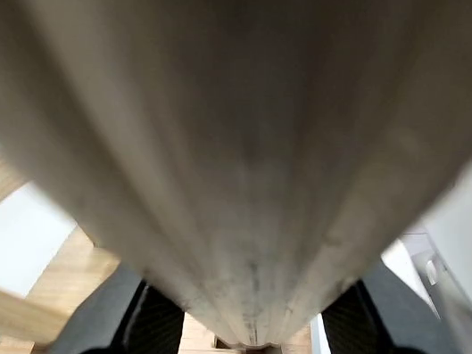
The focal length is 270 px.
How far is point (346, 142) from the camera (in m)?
0.034
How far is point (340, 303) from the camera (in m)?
0.071
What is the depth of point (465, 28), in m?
0.026
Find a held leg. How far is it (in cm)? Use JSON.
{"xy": [236, 154], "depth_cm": 3.5}
